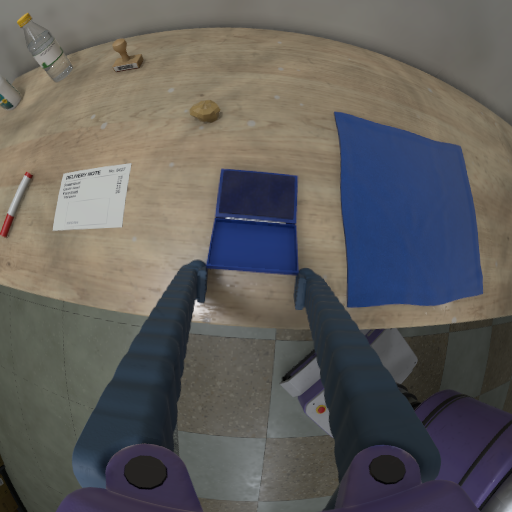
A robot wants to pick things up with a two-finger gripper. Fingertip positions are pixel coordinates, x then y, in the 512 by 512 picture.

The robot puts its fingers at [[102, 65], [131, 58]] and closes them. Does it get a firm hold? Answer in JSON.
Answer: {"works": false, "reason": "misses"}

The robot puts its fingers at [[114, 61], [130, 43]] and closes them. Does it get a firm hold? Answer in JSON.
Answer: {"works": true}

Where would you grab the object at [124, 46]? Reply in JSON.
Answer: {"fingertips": [[108, 54], [137, 48]]}

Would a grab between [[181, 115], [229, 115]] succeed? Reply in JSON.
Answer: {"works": true}

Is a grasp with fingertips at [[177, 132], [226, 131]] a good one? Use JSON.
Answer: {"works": false, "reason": "misses"}

